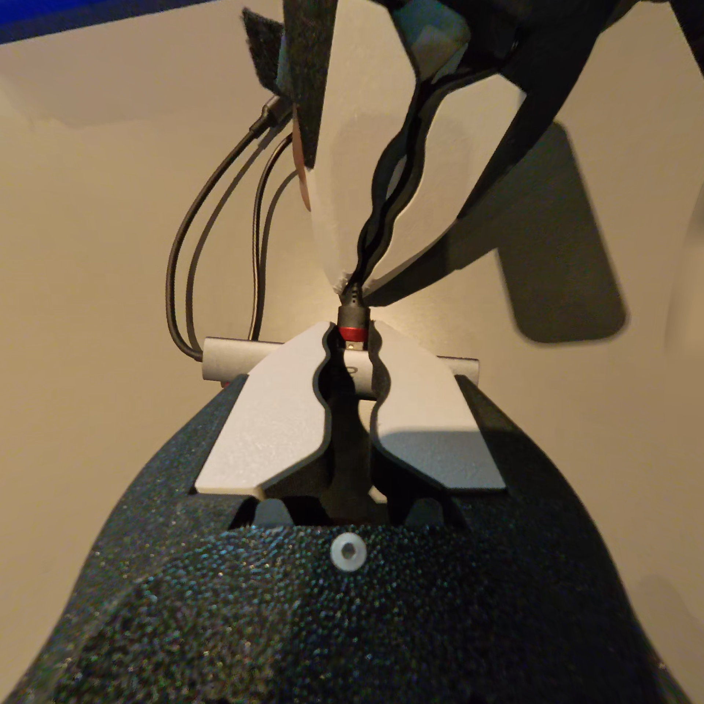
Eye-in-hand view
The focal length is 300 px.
At what distance from the camera does the grey USB hub at (228, 360) appear? I need it in centimetres.
approx. 13.9 cm

Between point (397, 253) and point (33, 299), which is at greater depth?
point (33, 299)

How far is it from the grey USB hub at (228, 360) over to the red collar at (354, 329)? I need it in centimetres.
approx. 6.1 cm

Tell me which of point (272, 125) and the red collar at (354, 329) sits nearer to the lens.
the red collar at (354, 329)

How far from the camera would you say point (305, 313) is? I need it in centimetres.
approx. 15.5 cm

Ranking point (173, 111) and point (445, 299) by distance from the camera, which comes out farther?
point (173, 111)

does the camera sit more than 8 cm from point (73, 521)
Return a boolean.
true

Give an estimate of the distance between point (272, 125) and point (305, 313). I need it in centimetres.
approx. 12.2 cm

